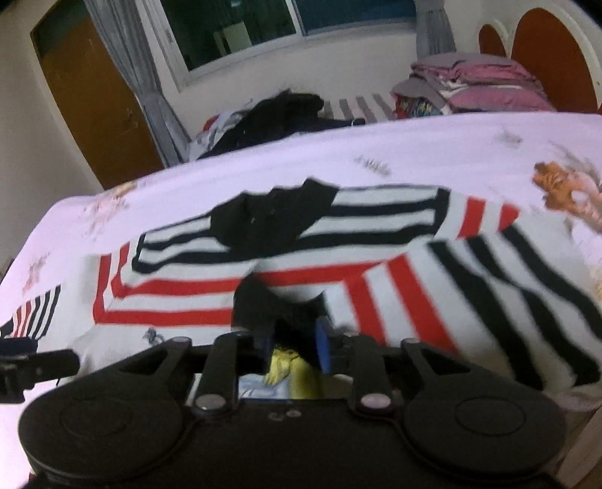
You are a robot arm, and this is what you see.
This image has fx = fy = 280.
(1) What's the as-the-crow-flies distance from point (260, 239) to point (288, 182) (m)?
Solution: 0.107
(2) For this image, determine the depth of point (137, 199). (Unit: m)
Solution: 0.493
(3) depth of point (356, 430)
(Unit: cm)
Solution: 4.8
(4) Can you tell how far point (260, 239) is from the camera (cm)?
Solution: 29.0
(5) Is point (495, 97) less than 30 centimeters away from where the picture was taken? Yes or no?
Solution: No.
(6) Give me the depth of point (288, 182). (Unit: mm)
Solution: 358
